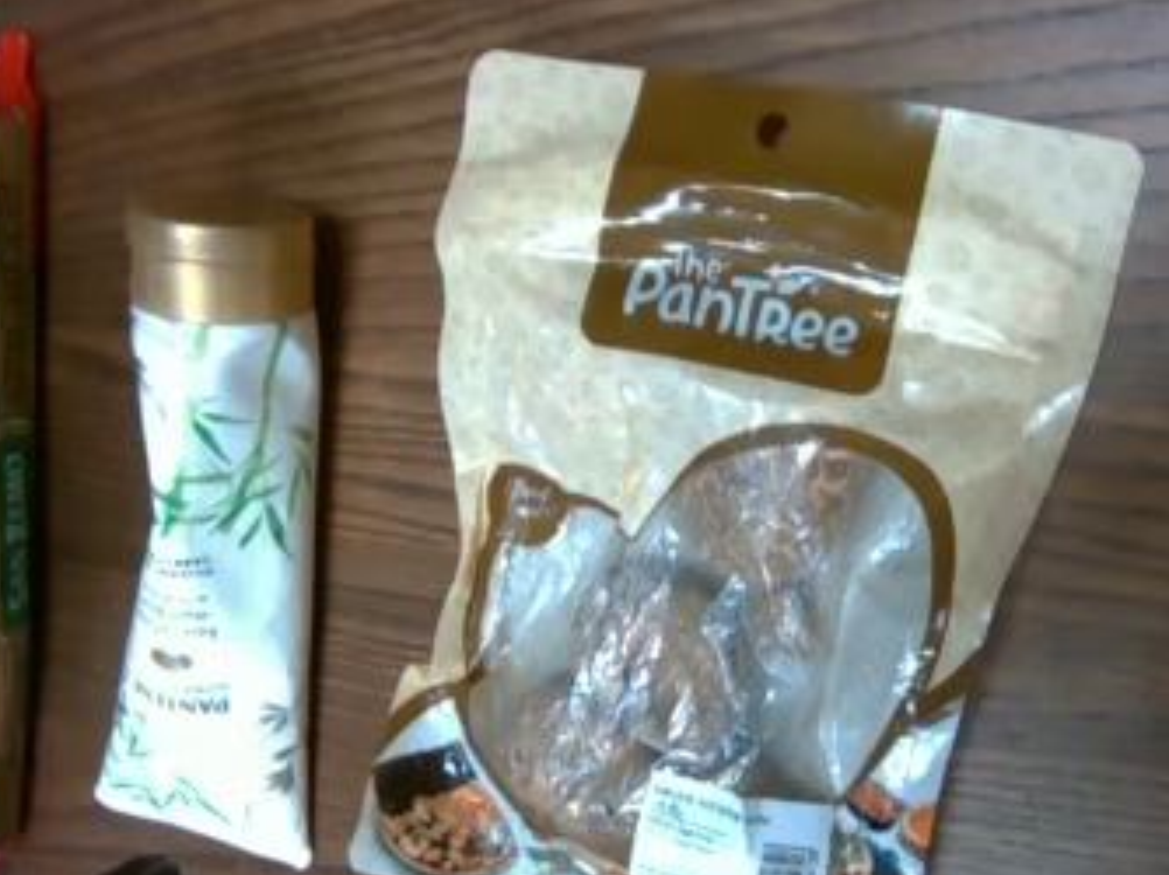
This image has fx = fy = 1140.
Looking at the gold cap, how wide is it?
A. 2.8 cm B. 4.4 cm
=> B
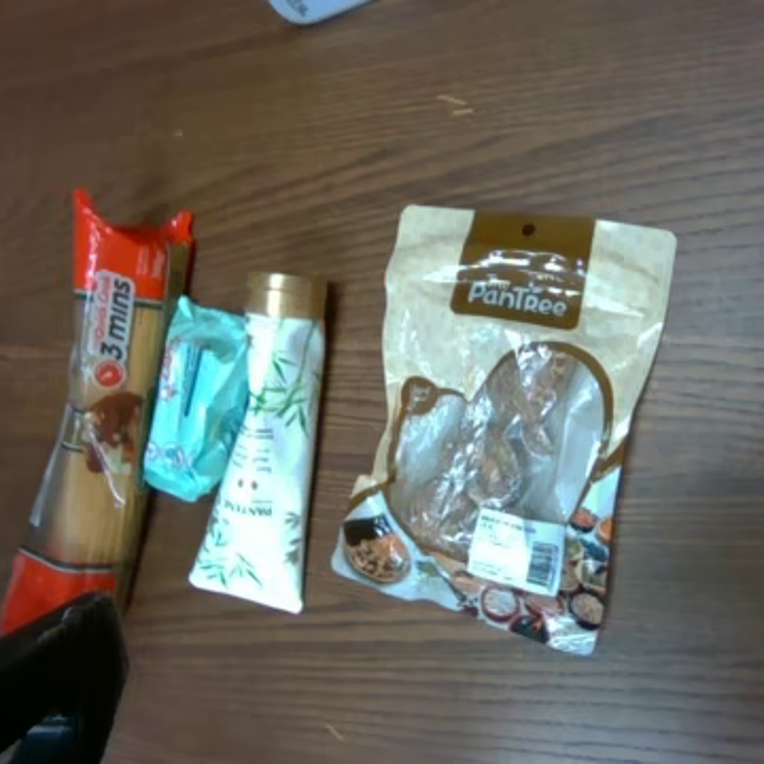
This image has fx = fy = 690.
Looking at the small white label seen at (518,544), how wide is it?
A. 4.8 cm B. 2.3 cm C. 1.1 cm
=> A
